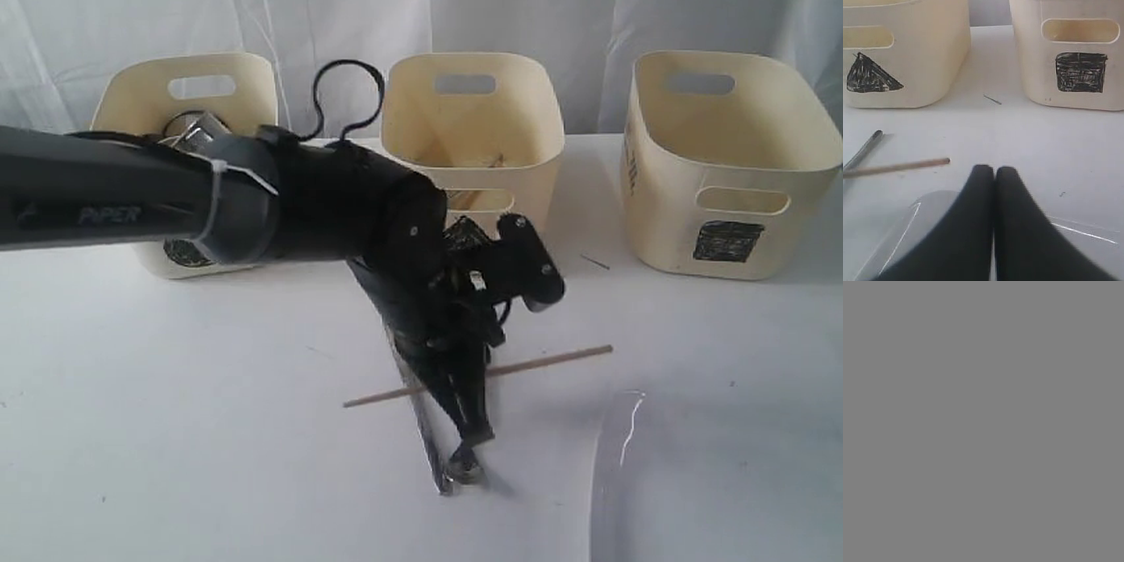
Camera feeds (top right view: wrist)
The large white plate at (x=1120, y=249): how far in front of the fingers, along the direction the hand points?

roughly 12.2 cm

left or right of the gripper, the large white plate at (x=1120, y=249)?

right

